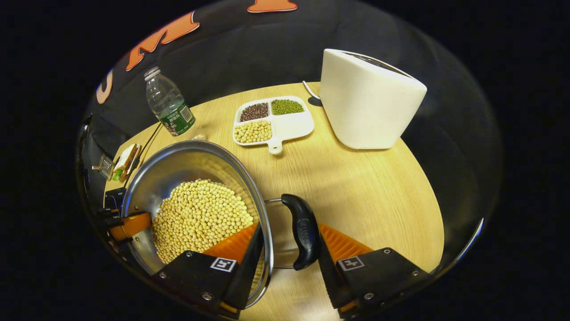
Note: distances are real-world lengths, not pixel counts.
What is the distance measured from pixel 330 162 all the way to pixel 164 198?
0.894 feet

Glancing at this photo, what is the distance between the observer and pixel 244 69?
0.352 m

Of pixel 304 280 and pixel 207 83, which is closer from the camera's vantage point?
pixel 304 280

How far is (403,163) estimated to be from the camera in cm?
18.0

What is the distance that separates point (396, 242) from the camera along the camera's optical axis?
128 mm

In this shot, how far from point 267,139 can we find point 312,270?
21.6 centimetres

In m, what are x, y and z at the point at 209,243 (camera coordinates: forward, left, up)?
(0.146, 0.091, -0.097)

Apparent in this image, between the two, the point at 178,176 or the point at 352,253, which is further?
the point at 178,176

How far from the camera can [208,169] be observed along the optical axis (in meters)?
0.176

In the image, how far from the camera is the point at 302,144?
225 millimetres

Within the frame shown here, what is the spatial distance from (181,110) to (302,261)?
0.888ft

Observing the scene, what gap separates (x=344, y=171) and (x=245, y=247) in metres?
0.165

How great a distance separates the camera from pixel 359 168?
194mm

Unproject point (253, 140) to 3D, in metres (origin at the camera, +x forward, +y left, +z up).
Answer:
(0.224, 0.045, 0.061)

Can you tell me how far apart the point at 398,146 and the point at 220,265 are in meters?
0.307

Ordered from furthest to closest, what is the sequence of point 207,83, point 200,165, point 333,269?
point 207,83 → point 200,165 → point 333,269

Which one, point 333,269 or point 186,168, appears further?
point 186,168

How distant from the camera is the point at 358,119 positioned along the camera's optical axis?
15.4 cm

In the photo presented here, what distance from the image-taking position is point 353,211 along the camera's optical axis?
163 millimetres

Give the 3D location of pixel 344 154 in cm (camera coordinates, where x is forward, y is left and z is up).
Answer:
(20.9, -9.5, 3.5)

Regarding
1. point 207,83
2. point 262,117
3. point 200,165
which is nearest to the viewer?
point 200,165

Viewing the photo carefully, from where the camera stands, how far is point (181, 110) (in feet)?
0.549

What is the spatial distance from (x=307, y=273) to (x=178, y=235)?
0.180 meters
